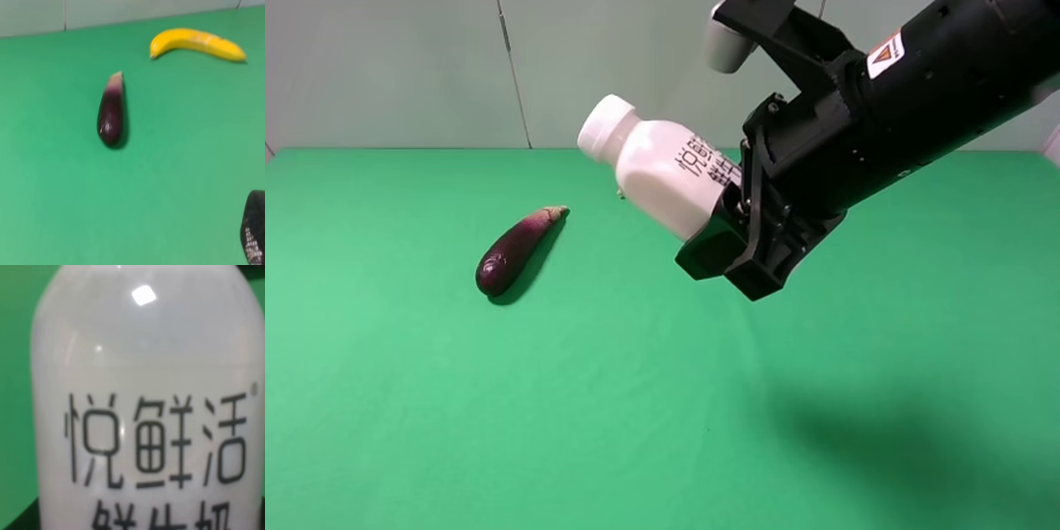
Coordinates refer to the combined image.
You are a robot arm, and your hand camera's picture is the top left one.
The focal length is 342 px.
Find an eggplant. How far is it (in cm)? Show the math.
Position in the image: (111, 110)
Edge pixels: (99, 108), (122, 109)
Apparent size = √((122 − 99)² + (109 − 108)²) = 23 px
Real size ≈ 3.8 cm
Distance = focal length × real size ÷ apparent size = 342 × 3.8 ÷ 23 = 56.5 cm
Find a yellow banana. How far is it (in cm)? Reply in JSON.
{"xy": [197, 43], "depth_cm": 67.9}
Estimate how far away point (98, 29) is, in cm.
72.3
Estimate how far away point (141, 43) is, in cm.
70.4
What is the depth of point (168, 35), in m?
0.68
